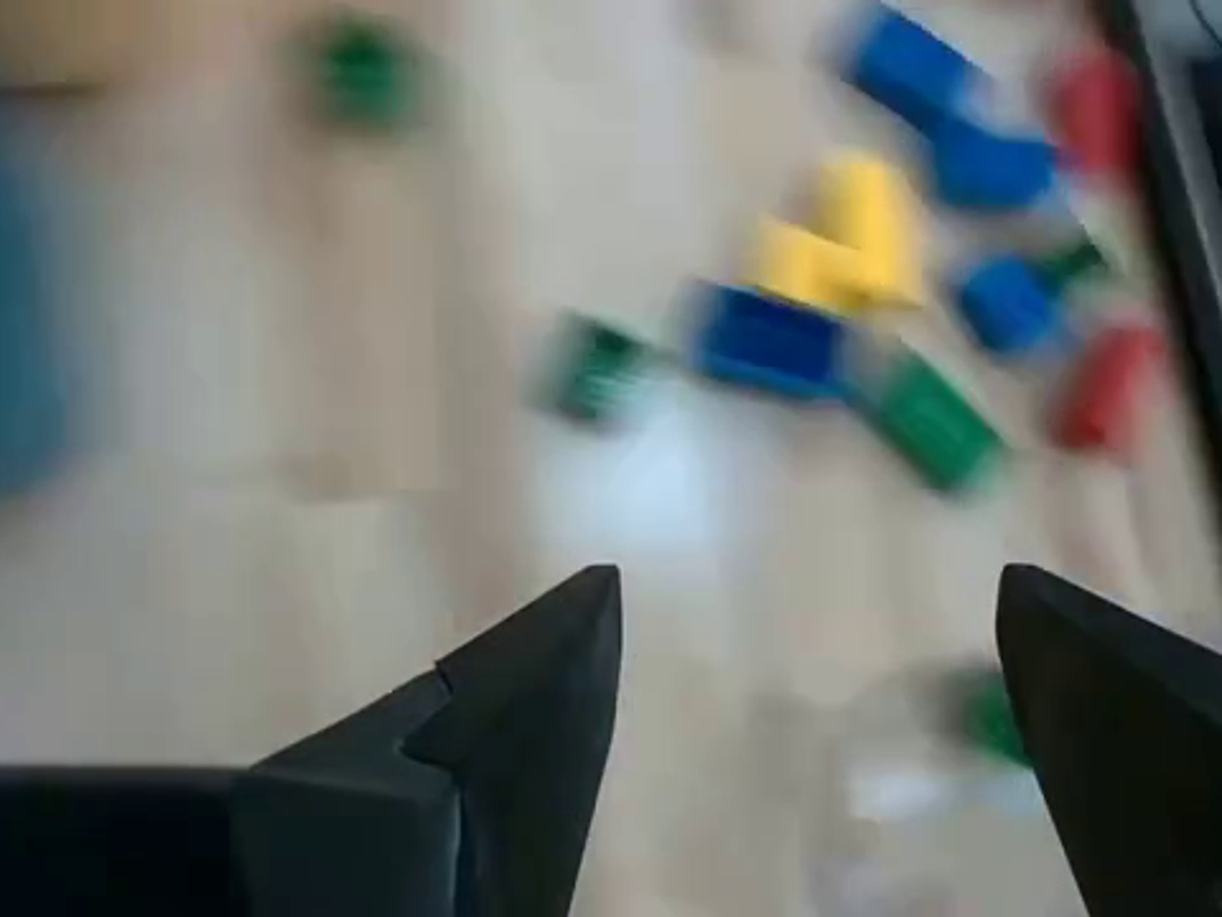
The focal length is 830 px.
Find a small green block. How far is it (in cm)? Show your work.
Position in the image: (925, 416)
Edges: (887, 381), (977, 471)
Size in pixels = sqrt((977 - 887)^2 + (471 - 381)^2) = 127 px
True size: about 5.4 cm
Distance = focal length * true size / size in pixels = 830 * 5.4 / 127 = 35.3 cm
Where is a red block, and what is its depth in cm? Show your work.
Position in the image: (1101, 408)
Edges: (1087, 450), (1127, 327)
Size in pixels = sqrt((1127 - 1087)^2 + (450 - 327)^2) = 129 px
True size: about 6.2 cm
Distance = focal length * true size / size in pixels = 830 * 6.2 / 129 = 39.9 cm
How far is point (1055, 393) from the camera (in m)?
0.390
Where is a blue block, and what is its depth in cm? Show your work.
Position in the image: (772, 342)
Edges: (705, 325), (837, 362)
Size in pixels = sqrt((837 - 705)^2 + (362 - 325)^2) = 137 px
True size: about 5.6 cm
Distance = focal length * true size / size in pixels = 830 * 5.6 / 137 = 33.9 cm
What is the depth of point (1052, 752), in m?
0.090
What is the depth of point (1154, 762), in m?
0.072
